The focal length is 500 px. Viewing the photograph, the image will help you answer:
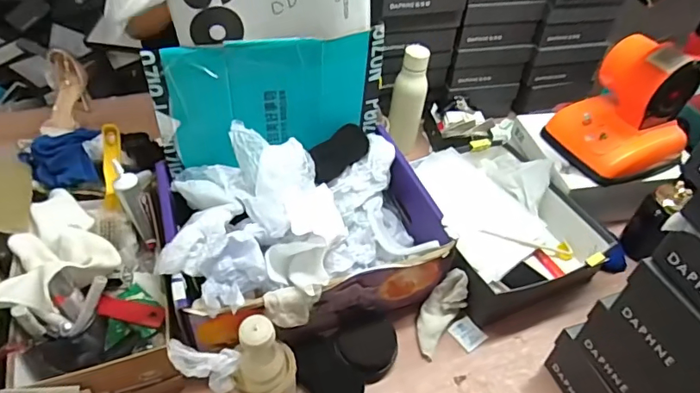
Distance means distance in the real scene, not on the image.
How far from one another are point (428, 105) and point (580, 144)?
330 millimetres

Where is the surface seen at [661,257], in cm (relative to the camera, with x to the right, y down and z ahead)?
(32.8, 6.4, 53.1)

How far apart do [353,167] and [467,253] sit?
0.240 meters

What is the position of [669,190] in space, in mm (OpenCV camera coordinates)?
(520, -11, 822)

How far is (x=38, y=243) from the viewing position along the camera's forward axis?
2.342 feet

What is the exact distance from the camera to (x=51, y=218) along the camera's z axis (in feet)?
2.477

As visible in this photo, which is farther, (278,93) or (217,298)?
(278,93)

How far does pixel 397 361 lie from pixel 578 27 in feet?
2.579

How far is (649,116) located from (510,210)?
0.280 meters

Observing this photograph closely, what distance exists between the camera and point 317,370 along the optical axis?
725 mm

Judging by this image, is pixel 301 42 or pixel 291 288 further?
pixel 301 42

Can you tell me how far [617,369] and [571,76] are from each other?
0.727 meters

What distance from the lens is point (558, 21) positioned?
1028mm

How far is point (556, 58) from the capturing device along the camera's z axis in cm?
108.9

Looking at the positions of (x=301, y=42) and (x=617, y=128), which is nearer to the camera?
(x=301, y=42)

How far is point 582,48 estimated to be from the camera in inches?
43.28

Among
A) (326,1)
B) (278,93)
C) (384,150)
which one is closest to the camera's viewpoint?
(326,1)

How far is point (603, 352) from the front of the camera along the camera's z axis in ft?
2.085

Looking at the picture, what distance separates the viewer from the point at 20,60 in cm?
218.8

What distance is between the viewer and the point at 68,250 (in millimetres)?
721

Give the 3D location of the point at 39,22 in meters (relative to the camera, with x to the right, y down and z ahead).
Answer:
(-1.368, -0.764, 2.222)

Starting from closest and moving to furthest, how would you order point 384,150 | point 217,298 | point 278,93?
point 217,298
point 278,93
point 384,150

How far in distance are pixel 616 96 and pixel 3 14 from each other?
2.477m
